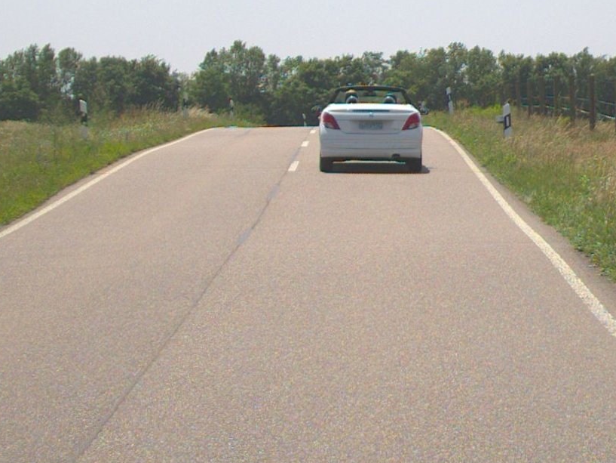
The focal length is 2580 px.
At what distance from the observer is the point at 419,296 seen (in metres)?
18.7

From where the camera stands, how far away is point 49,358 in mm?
15117

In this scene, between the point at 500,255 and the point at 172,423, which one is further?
the point at 500,255

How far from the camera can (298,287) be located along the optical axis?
19.6 m

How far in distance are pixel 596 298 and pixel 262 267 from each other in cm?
368

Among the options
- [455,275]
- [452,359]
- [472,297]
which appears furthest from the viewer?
[455,275]

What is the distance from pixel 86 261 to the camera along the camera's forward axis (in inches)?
921

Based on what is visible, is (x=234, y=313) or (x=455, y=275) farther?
(x=455, y=275)

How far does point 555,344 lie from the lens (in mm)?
15400

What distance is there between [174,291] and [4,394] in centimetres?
585

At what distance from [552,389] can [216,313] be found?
15.4 feet

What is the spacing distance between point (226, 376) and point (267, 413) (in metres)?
1.64

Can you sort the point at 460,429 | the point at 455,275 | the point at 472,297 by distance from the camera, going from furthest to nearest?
the point at 455,275 > the point at 472,297 > the point at 460,429

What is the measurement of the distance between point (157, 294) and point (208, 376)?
17.6 feet

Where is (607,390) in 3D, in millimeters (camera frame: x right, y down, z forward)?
(1545, 811, 13310)

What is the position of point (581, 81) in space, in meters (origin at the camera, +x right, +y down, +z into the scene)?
(6.57, -3.58, 61.83)

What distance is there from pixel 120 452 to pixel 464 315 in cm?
680

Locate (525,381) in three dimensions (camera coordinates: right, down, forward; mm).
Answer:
(1136, 781, 13488)

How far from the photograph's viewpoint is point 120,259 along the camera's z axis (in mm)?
23122

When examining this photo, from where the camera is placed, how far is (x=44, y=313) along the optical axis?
1842cm

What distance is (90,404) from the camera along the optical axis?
12.7m

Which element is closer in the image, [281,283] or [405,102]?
[281,283]

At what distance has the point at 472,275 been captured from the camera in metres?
20.5
